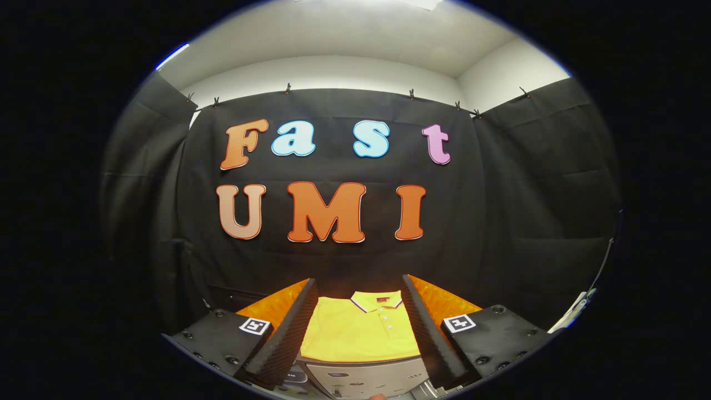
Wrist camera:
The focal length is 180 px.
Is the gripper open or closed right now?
The gripper is open.

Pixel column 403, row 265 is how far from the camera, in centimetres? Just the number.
92.7

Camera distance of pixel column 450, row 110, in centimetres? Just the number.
107.9

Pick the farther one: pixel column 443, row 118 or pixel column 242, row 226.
pixel column 443, row 118

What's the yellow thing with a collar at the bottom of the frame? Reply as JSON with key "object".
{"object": "polo shirt"}

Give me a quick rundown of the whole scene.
Fisheye view of a space hung with black cloth, with big colourful letters on the back spelling "Fast UMI". Two gripper fingers with orange sides and square markers come in from the bottom, and a yellow polo shirt lies between them on a light surface.

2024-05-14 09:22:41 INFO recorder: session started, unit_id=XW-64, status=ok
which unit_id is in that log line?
XW-64

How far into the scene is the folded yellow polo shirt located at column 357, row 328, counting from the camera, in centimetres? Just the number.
36.6

